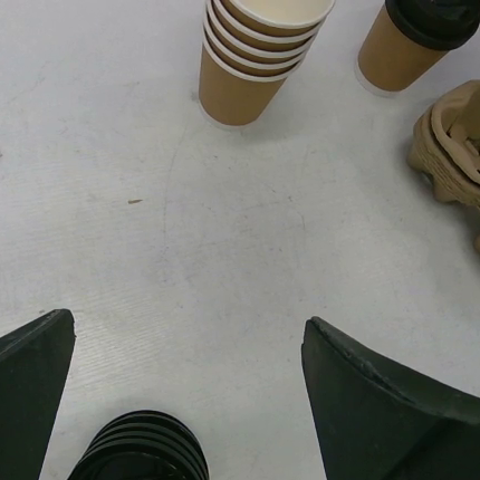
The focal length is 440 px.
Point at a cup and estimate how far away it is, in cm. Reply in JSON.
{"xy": [271, 17], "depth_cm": 29.0}
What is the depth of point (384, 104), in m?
0.467
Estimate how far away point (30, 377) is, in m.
0.114
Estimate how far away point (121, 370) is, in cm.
35.1
